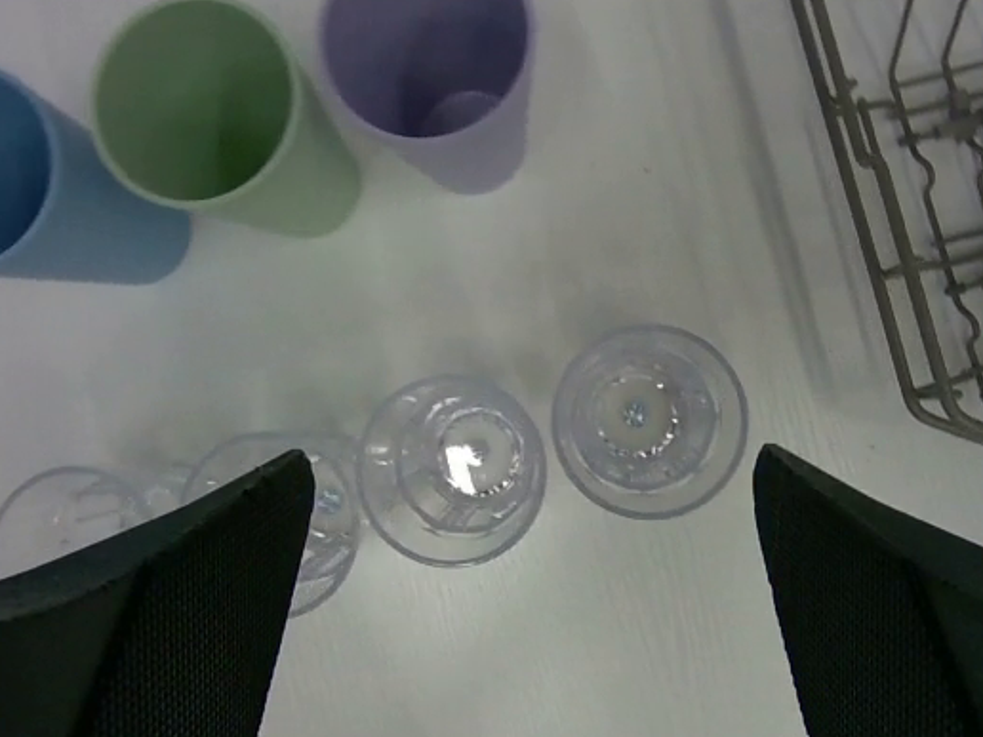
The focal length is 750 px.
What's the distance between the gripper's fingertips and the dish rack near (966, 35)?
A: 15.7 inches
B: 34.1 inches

A

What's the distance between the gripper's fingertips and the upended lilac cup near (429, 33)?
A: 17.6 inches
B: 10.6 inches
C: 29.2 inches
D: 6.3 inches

B

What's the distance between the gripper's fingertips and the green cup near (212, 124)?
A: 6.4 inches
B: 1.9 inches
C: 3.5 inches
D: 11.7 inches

D

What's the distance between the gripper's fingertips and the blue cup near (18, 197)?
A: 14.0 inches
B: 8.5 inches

A

